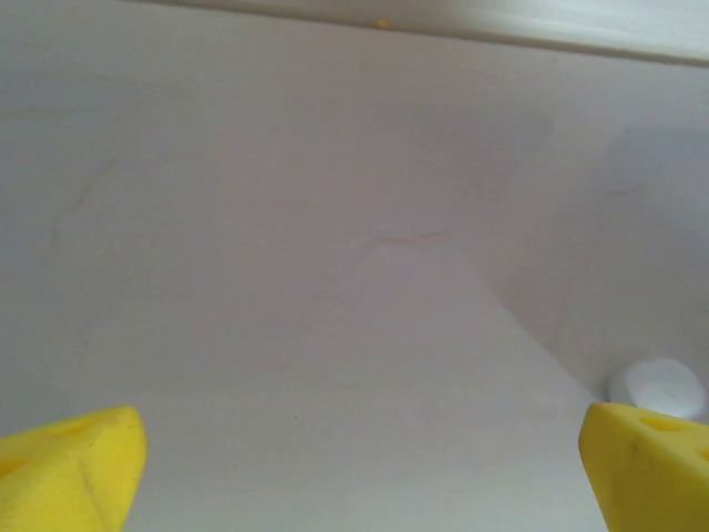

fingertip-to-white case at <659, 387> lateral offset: right 19.7 centimeters
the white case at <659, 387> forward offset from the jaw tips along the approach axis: 15.2 centimeters
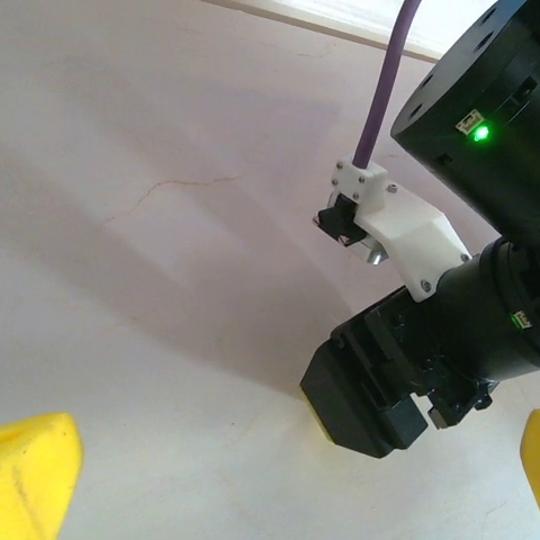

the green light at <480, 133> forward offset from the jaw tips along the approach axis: 6.1 centimeters
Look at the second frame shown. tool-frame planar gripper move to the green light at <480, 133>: right 5.2 centimeters and up 5.3 centimeters
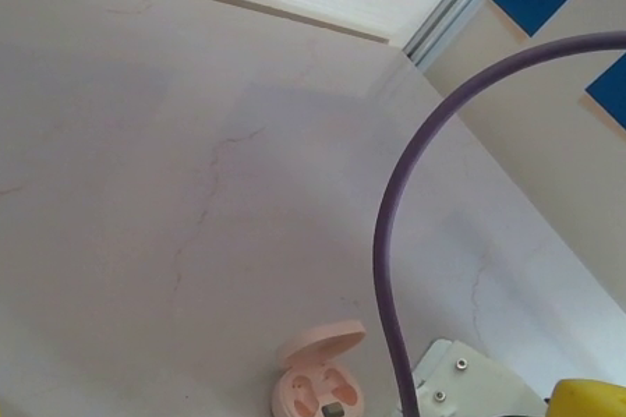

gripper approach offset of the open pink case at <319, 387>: 16.8 centimeters
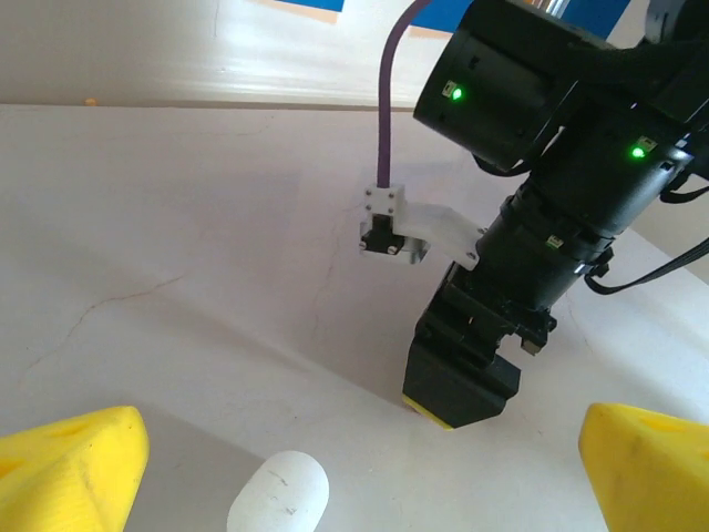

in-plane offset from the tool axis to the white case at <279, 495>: left 4.0 centimeters and down 12.4 centimeters
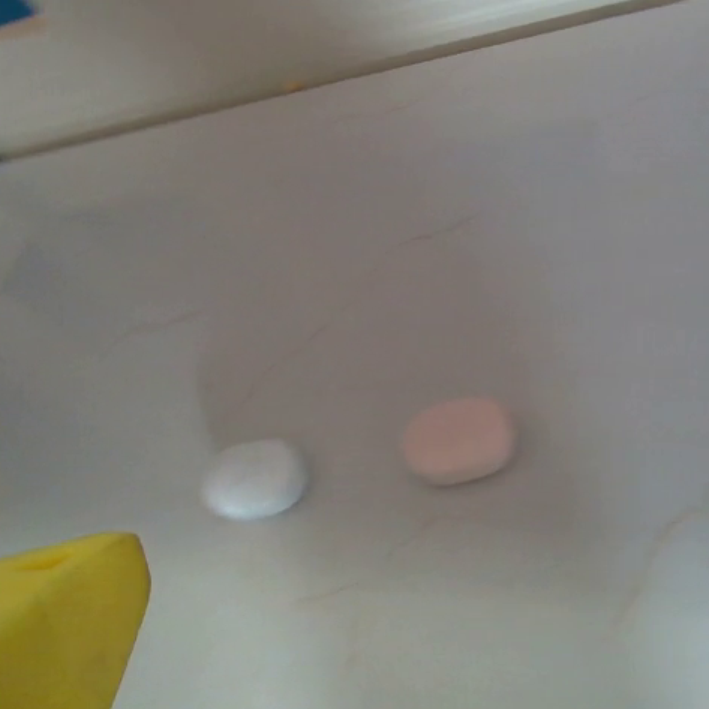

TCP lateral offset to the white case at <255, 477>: left 10.3 centimeters
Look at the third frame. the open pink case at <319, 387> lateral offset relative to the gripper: right 3.1 centimeters
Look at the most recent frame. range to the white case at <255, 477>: 33.4 centimeters
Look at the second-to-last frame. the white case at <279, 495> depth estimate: 21.5 centimeters
